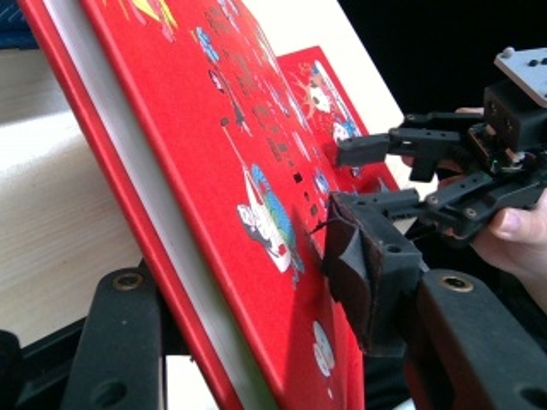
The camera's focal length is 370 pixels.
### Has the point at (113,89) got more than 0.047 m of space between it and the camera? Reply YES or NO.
YES

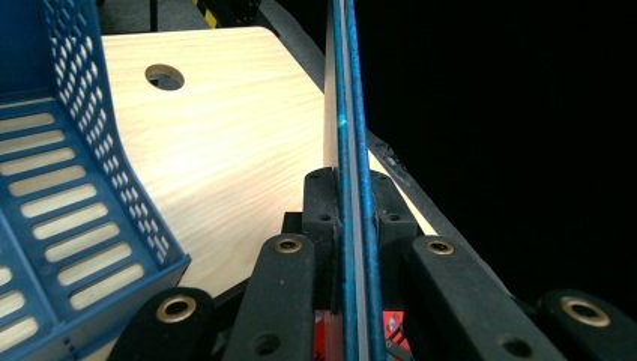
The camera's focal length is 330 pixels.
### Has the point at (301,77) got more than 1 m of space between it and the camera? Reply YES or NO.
NO

